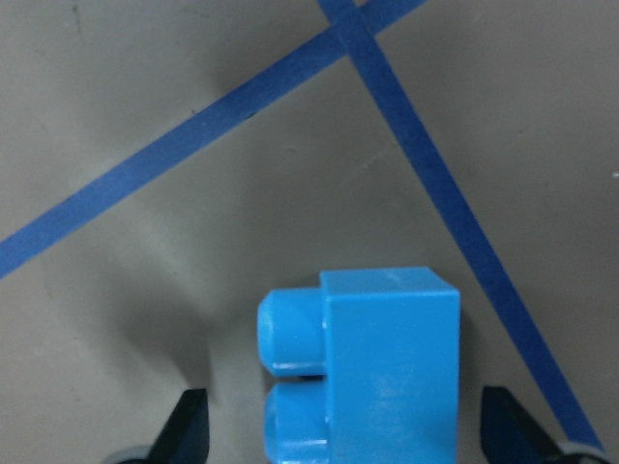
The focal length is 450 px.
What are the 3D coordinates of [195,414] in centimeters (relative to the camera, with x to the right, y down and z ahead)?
(-3.4, 5.2, 13.0)

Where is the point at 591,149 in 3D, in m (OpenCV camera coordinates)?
(0.096, -0.029, 0.154)

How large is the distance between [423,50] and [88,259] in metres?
0.131

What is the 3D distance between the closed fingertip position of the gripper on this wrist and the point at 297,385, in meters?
0.024

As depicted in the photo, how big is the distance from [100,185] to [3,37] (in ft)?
0.175

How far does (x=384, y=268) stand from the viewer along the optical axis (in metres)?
0.157

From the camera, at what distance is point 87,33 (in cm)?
14.0

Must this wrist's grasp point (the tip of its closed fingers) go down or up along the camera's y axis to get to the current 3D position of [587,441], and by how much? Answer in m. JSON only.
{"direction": "down", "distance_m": 0.022}

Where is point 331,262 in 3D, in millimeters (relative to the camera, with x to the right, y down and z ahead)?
(7, 10, 156)

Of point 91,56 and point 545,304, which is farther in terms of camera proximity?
point 545,304

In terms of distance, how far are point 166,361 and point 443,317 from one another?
9.6 cm

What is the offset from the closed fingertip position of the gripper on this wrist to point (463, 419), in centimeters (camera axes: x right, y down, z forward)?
(4.4, 1.2, 0.8)

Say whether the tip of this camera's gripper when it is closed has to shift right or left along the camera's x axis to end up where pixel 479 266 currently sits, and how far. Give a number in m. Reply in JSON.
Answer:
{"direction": "right", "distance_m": 0.047}

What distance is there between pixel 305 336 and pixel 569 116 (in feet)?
0.378

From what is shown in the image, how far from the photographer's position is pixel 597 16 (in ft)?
0.483

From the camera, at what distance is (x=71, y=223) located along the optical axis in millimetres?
149

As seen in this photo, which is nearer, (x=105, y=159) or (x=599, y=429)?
(x=105, y=159)

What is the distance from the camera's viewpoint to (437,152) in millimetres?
152

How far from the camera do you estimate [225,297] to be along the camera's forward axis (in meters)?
0.156

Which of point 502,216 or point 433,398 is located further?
point 502,216

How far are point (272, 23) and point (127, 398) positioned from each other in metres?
0.137

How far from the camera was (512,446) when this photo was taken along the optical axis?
123mm

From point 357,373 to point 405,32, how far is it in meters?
0.108

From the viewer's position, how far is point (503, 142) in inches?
5.99

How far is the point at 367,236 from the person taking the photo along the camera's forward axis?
155 millimetres
